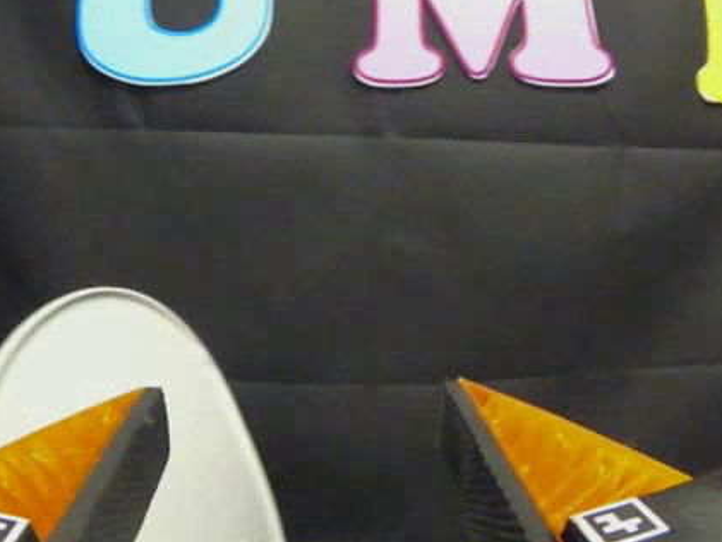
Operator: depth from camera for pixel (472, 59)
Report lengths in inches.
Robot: It's about 26.7in away.
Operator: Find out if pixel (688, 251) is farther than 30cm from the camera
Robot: yes
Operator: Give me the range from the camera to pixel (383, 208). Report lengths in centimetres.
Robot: Around 71.9cm.
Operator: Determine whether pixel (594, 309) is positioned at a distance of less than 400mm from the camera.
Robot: no
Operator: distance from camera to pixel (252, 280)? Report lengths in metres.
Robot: Depth: 0.736m.
